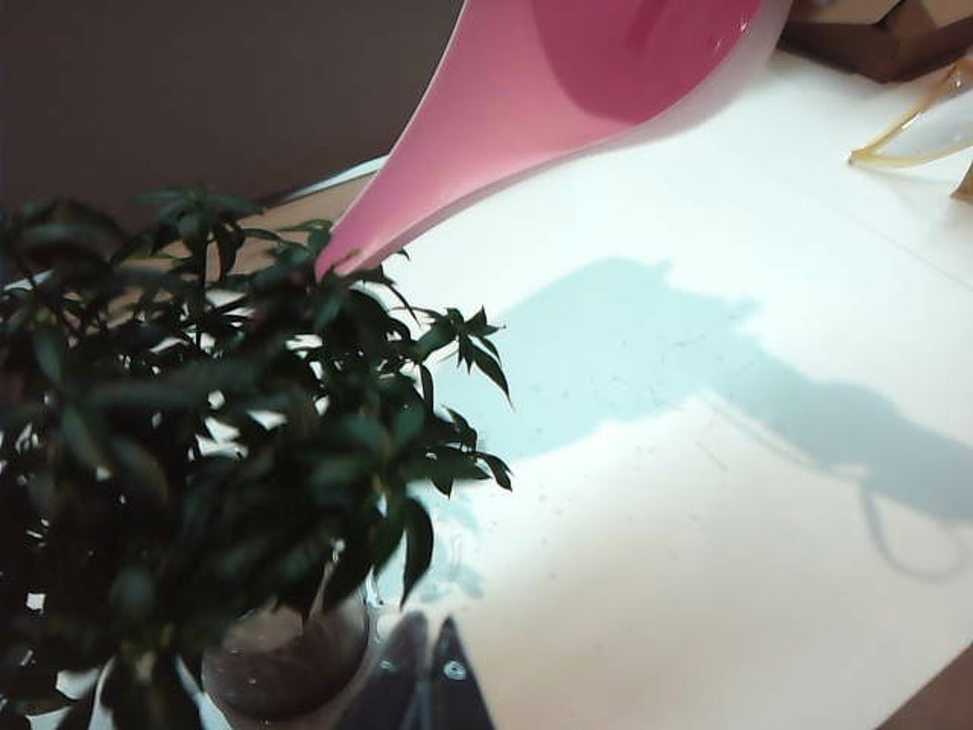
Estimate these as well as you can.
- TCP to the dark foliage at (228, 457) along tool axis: 10.8 centimeters.
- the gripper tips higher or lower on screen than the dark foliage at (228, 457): Lower.
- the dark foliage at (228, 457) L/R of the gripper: Left.
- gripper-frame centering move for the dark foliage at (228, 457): Left: 7.5 centimeters, down: 4.8 centimeters.
